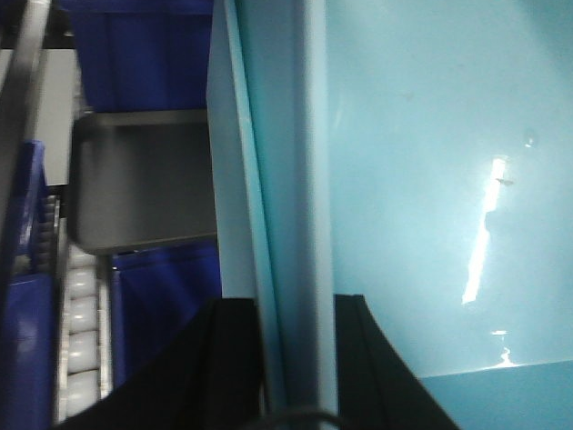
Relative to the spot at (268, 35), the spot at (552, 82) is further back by 11.4 cm.
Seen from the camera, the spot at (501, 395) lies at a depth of 20.7 cm.
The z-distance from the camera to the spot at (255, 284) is 11.6 cm.
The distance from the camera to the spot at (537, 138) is 22.8 cm.
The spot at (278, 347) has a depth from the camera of 10.1 cm.
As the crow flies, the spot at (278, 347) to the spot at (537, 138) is 19.3 cm.
